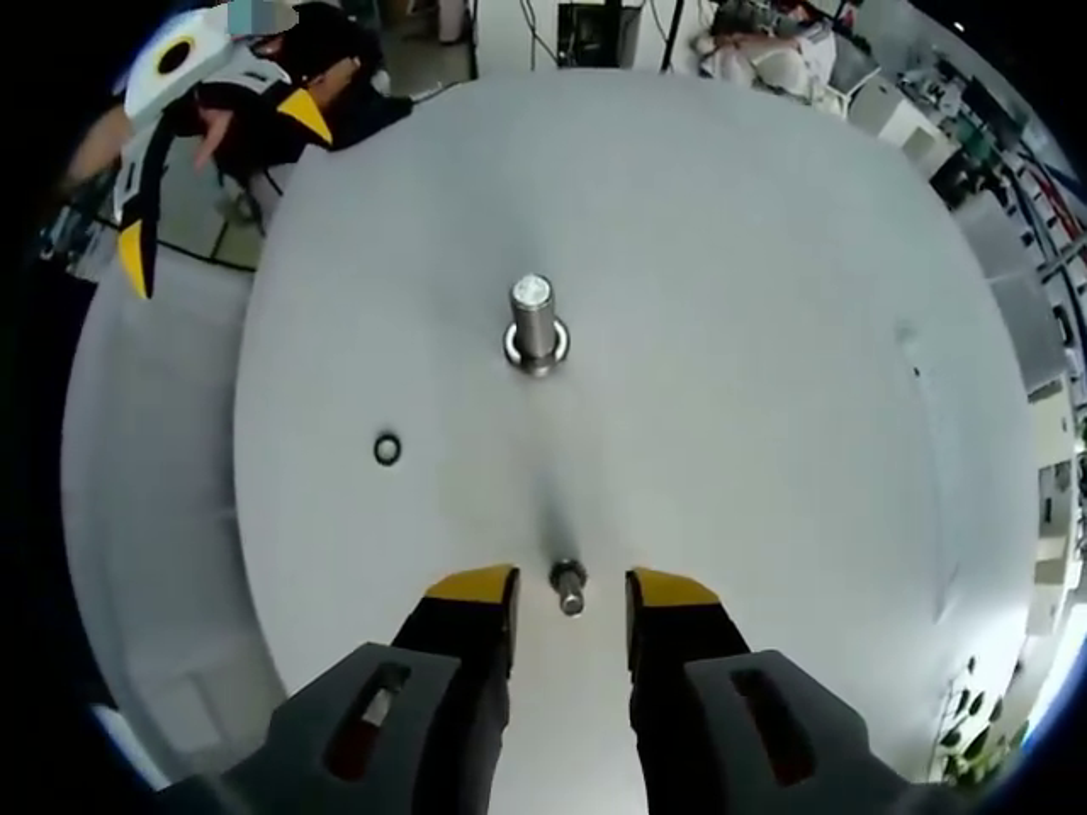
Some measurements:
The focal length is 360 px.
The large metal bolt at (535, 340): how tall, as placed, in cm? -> 6.7 centimeters
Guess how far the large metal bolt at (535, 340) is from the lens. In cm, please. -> 16.9 centimeters
